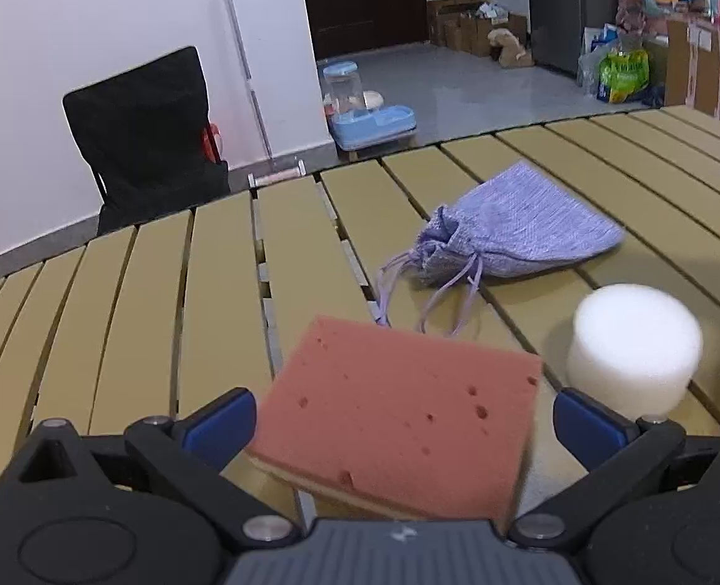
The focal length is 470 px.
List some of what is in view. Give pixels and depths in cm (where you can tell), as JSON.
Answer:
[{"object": "purple drawstring pouch", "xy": [509, 235], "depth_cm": 25.9}, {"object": "pink sponge", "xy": [396, 410]}, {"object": "slatted table", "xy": [159, 298], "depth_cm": 30.2}, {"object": "white foam cylinder", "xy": [637, 354], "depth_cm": 15.6}]

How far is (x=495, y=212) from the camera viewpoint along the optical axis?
27.0 centimetres

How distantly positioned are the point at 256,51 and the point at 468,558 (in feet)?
5.146

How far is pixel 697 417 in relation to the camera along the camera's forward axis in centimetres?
15.6

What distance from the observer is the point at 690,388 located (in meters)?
0.171

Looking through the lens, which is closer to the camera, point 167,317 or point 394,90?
point 167,317

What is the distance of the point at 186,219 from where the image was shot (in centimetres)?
38.8

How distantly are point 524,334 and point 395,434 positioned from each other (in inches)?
4.57

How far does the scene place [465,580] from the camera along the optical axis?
0.049 metres

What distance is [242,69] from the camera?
1.361 meters

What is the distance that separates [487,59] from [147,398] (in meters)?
3.170

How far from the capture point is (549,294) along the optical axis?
235 millimetres

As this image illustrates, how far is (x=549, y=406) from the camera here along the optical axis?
0.595 ft

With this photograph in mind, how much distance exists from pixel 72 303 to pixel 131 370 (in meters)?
0.124

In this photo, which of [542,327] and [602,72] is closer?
[542,327]

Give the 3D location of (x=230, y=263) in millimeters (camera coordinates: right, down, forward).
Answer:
(-90, -20, 318)

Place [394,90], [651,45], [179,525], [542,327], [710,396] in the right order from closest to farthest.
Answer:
[179,525] < [710,396] < [542,327] < [651,45] < [394,90]

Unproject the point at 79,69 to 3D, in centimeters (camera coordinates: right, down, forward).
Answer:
(-94.7, -71.5, 121.2)
